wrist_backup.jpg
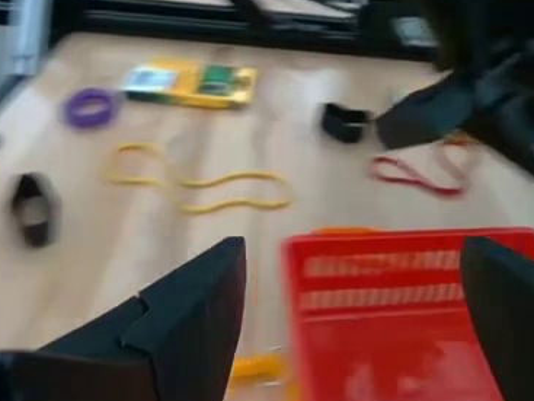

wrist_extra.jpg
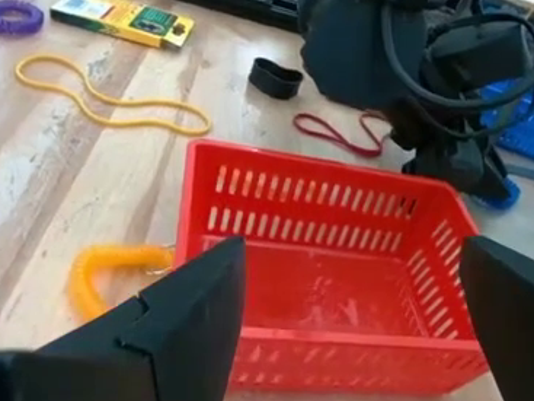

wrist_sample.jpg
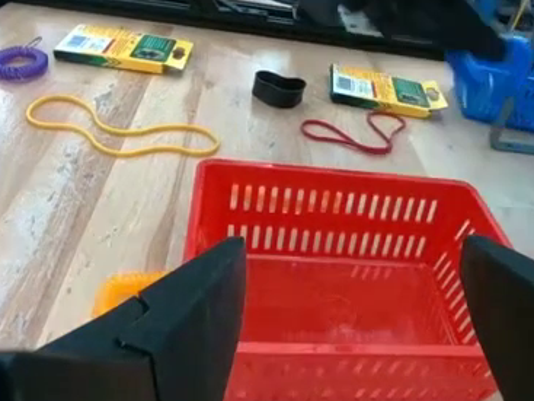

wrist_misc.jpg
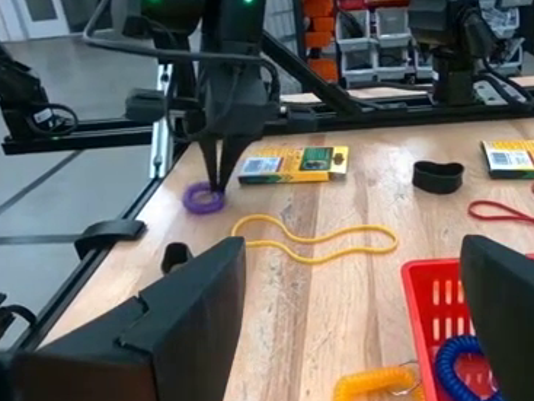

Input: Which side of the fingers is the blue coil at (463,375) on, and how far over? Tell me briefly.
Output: 7.6 cm right, approximately.
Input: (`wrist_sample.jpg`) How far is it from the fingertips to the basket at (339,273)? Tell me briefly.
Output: It measures 16.7 cm.
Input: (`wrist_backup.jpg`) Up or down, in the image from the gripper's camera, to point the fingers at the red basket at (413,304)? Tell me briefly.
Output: Down, in the camera frame.
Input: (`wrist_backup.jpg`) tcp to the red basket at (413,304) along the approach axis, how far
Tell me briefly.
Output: 14.2 cm.
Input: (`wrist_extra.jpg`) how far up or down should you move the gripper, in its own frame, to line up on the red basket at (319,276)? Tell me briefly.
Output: Moving 9.2 cm down aligns it.
